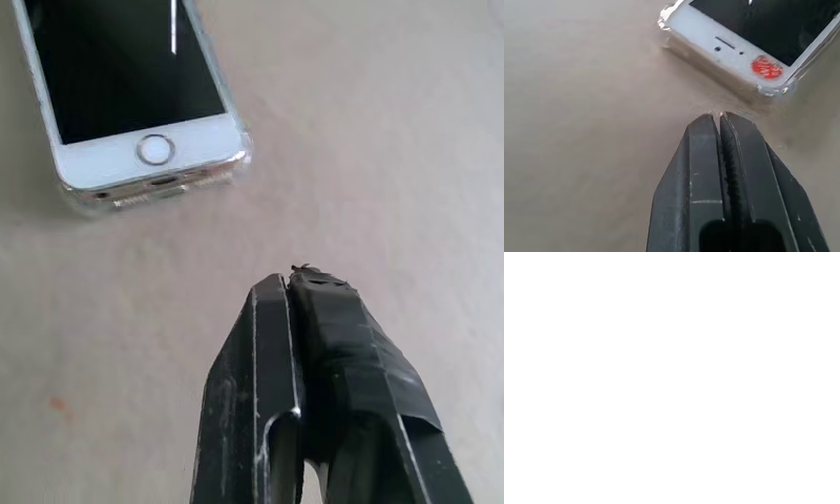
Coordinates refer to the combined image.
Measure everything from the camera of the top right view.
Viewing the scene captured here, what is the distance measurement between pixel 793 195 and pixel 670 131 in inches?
2.06

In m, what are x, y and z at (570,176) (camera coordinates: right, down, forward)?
(-0.031, 0.016, 0.097)

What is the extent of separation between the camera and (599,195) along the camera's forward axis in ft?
0.308

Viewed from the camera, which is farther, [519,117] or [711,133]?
[519,117]

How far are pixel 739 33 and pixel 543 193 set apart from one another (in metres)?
0.088

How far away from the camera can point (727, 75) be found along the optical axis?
0.112 meters

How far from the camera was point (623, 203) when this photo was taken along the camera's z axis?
0.303 ft

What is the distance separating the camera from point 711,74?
11.7 centimetres

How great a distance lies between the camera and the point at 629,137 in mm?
104

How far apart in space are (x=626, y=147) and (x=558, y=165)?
0.022m

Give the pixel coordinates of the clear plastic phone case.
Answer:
(781,85)

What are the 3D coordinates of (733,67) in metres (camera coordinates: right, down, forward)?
(0.022, -0.021, 0.110)

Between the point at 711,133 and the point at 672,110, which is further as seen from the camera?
the point at 672,110

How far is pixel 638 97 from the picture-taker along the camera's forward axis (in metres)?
0.113

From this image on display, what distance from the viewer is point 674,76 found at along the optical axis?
4.68 inches

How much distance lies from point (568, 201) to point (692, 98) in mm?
55

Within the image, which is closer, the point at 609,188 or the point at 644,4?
the point at 609,188

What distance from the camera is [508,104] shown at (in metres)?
0.109
